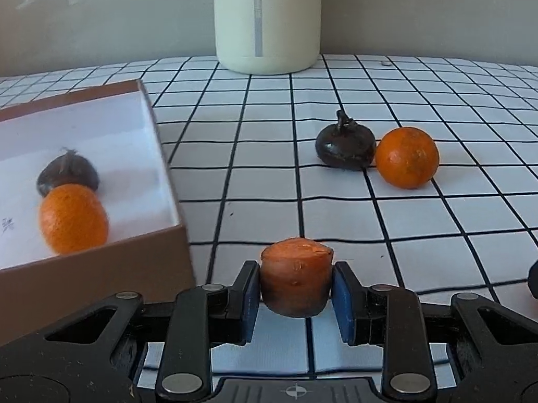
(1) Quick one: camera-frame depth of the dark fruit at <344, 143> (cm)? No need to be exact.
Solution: 26 centimeters
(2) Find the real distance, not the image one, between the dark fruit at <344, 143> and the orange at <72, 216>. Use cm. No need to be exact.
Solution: 18 centimeters
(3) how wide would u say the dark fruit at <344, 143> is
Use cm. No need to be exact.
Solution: 4 centimeters
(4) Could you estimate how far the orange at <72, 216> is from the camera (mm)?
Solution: 167 millimeters
